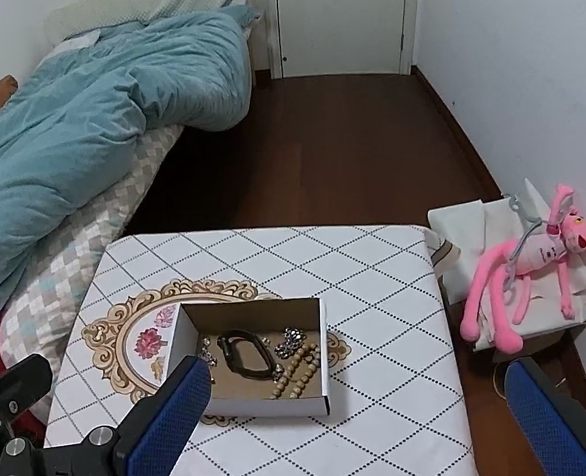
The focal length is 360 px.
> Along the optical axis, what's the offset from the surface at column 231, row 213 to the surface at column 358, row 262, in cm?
-80.5 centimeters
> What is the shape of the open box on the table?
The open box is rectangular.
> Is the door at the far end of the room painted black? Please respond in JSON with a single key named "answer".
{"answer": "no"}
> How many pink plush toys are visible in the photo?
There is one pink plush toy visible.
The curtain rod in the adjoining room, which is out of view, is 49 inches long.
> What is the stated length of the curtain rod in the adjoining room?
The stated length of the curtain rod is 49 inches.
